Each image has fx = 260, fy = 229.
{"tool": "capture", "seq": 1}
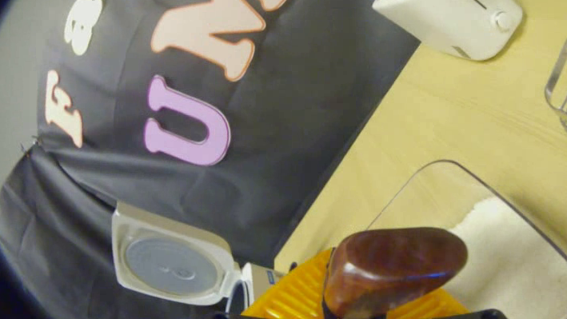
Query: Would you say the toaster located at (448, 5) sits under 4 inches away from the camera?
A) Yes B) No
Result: B
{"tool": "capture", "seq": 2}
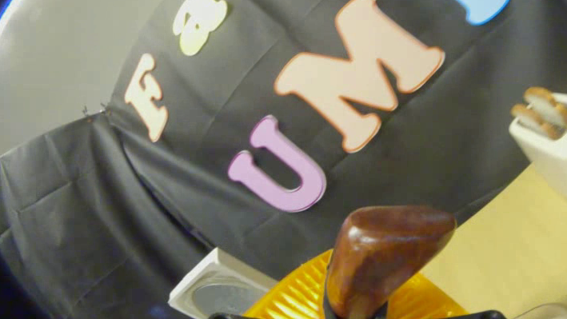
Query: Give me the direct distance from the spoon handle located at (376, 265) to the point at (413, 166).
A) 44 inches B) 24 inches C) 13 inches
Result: B
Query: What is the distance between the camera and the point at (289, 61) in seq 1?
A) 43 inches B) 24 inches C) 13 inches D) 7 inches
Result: B
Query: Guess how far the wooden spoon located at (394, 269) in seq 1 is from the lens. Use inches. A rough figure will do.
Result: 2 inches
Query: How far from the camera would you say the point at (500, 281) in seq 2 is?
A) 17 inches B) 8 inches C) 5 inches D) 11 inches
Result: D
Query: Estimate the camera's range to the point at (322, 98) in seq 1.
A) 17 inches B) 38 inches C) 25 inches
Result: C
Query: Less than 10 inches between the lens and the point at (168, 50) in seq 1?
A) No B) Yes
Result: A
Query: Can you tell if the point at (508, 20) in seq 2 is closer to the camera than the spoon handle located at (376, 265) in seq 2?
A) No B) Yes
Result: A
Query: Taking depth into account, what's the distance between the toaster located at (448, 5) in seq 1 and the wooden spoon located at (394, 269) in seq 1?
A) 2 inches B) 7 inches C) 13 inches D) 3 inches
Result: C
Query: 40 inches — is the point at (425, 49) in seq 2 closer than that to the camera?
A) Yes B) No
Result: A
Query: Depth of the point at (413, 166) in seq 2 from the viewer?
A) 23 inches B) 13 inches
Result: A
